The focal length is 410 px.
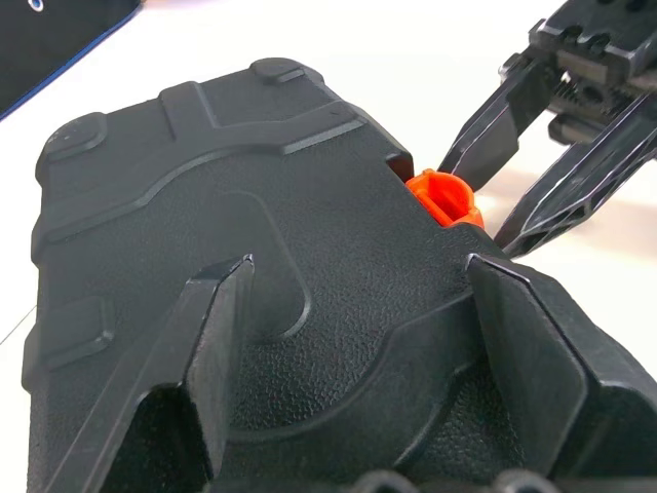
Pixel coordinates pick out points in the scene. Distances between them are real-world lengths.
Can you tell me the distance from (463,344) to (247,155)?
4.07 inches

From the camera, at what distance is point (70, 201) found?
0.498 feet

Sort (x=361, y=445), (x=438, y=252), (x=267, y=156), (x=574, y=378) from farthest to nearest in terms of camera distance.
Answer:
(x=267, y=156), (x=438, y=252), (x=361, y=445), (x=574, y=378)

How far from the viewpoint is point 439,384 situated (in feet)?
0.312

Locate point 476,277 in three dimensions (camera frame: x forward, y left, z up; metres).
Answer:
(0.099, -0.037, -0.008)

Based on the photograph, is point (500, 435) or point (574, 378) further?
point (500, 435)

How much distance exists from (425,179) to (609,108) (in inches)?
2.82

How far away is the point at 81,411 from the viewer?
102mm

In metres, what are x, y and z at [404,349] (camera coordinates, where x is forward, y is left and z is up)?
(0.099, -0.019, -0.025)

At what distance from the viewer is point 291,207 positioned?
5.33 inches

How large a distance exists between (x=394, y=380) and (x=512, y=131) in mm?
117

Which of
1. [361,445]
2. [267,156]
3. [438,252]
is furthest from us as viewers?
[267,156]

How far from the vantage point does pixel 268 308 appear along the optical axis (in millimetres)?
111

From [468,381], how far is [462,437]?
1.3 cm

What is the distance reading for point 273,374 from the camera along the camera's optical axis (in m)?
0.100

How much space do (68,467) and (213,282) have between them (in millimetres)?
36

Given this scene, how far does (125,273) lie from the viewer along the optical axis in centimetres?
12.7

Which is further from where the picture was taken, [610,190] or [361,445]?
[610,190]

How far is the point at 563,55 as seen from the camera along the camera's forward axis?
14.0 centimetres

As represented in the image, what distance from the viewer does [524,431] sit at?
0.253 ft

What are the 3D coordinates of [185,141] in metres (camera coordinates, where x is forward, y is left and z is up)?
(0.164, 0.057, 0.043)

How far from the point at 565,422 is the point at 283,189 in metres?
0.106

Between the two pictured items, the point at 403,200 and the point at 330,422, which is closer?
the point at 330,422
